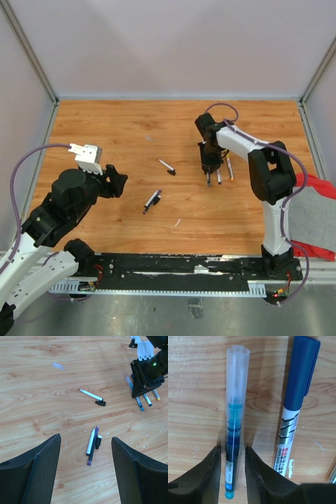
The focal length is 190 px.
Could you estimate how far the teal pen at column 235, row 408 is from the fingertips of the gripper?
Approx. 48 mm
